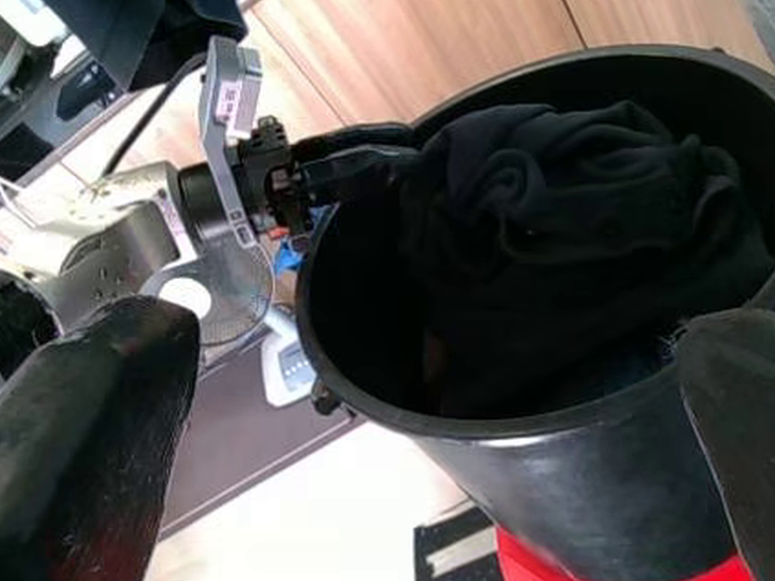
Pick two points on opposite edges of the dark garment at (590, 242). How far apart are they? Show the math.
Real size ≈ 19.6 cm
Endpoints: (418, 283), (748, 206)
Size in the image = √((748 - 418)² + (283 - 206)²) = 339 px
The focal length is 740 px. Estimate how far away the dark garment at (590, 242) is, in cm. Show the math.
Distance from the camera = focal length · real size / size in the image = 740 · 19.6 / 339 = 42.8 cm
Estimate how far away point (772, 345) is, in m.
0.081
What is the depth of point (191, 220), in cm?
40.9
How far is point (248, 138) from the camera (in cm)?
38.7
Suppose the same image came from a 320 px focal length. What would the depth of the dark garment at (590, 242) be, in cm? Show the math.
Distance from the camera = focal length · real size / size in the image = 320 · 19.6 / 339 = 18.5 cm
